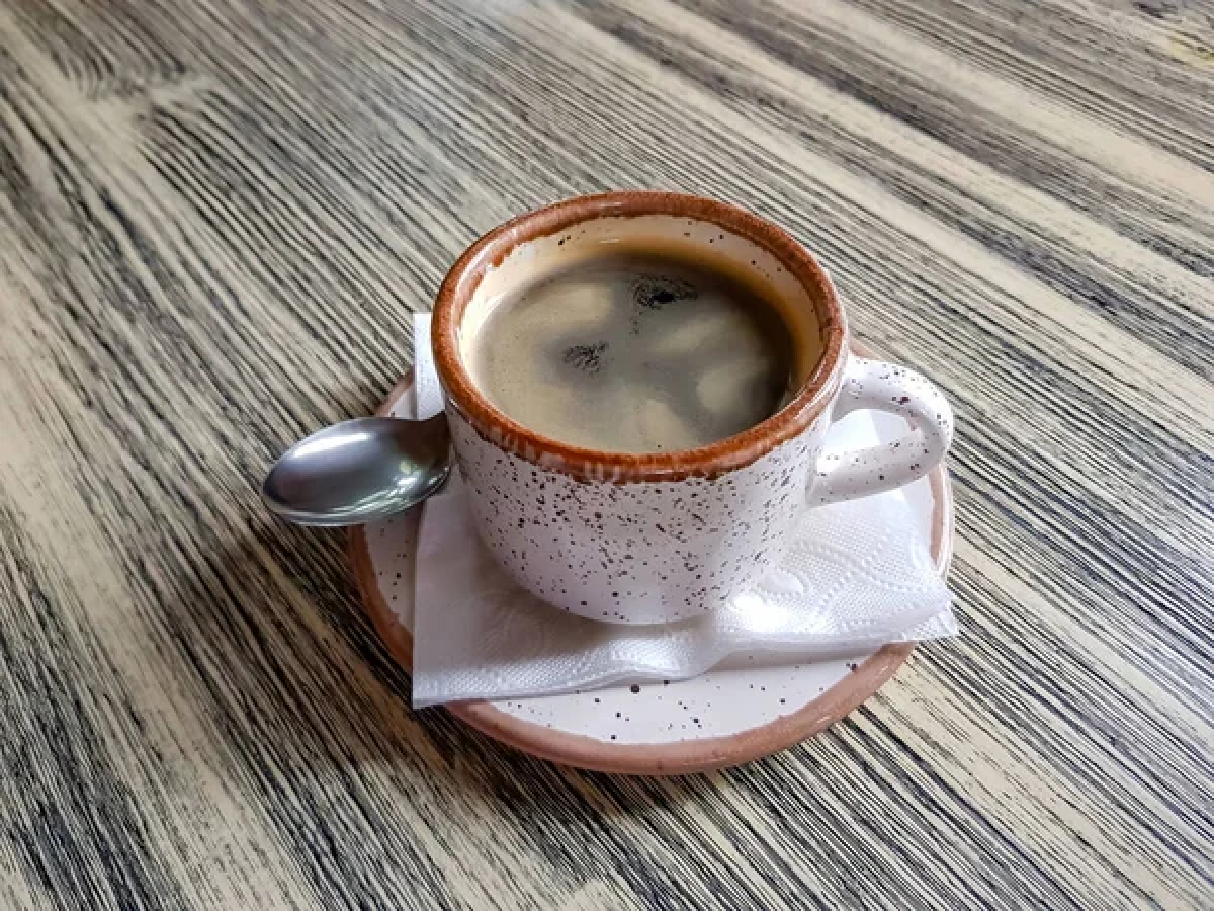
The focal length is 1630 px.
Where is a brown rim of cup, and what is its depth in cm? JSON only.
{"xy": [634, 462], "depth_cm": 31.8}
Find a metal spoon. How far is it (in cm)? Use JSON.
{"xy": [359, 470], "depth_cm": 38.4}
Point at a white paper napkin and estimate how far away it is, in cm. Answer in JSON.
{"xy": [765, 624], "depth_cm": 35.6}
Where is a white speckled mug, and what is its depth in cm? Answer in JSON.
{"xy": [688, 492], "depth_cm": 32.3}
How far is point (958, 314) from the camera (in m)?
0.446
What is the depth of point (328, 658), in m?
0.367
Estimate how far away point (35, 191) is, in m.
0.493
